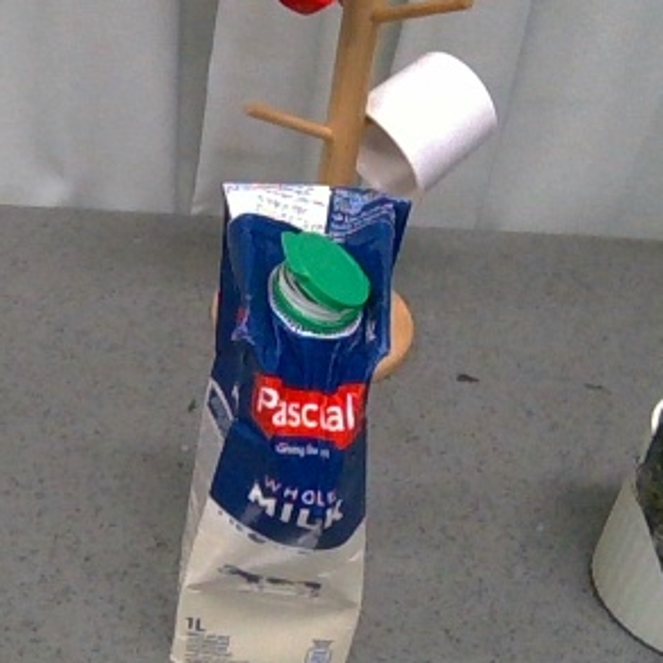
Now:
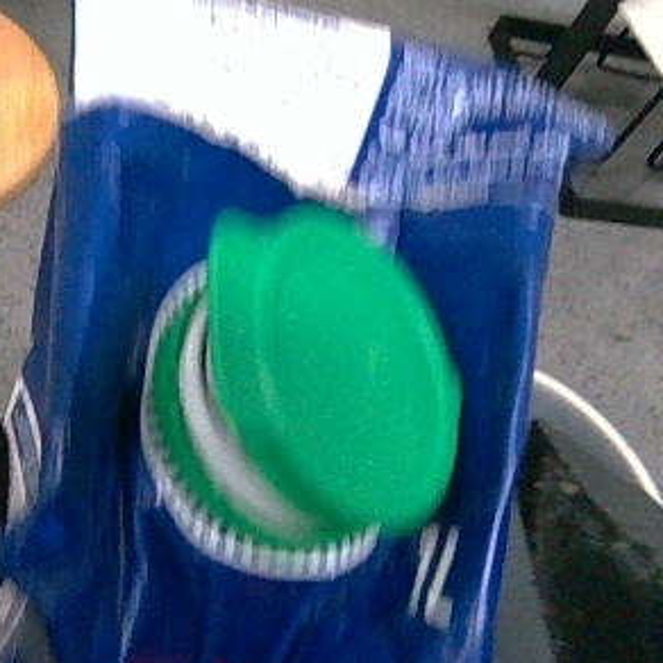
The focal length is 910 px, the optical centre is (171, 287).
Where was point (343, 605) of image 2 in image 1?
moved
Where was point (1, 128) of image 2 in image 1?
hidden
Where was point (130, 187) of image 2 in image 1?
moved
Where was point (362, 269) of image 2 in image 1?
moved
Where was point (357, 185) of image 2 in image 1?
moved
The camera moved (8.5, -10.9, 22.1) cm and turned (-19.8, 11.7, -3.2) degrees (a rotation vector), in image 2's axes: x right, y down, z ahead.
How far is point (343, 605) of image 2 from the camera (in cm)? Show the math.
In image 1: it moved, so can't triangulate
Depth by eye ≈ 8.3 cm
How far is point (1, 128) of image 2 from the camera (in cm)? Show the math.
In image 1: hidden, so can't triangulate
Depth by eye ≈ 35.0 cm
